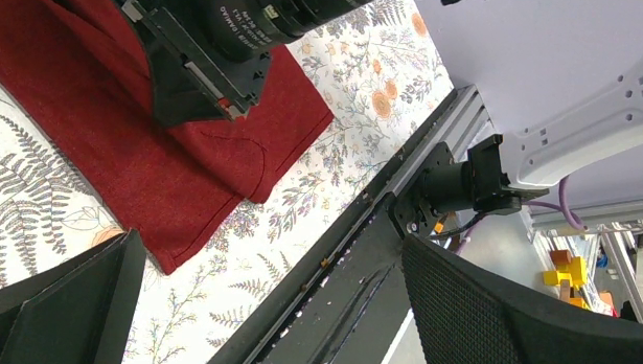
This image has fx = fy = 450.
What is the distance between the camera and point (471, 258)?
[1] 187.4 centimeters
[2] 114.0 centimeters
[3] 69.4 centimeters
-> 3
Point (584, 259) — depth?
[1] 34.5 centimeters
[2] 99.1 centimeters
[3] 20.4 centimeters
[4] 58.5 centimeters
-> 2
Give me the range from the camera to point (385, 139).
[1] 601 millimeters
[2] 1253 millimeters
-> 1
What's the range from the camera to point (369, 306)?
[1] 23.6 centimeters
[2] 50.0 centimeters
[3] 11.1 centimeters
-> 2
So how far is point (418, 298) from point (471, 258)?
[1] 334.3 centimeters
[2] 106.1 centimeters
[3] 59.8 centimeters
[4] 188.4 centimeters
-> 3
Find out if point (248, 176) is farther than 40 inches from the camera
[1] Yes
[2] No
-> 2
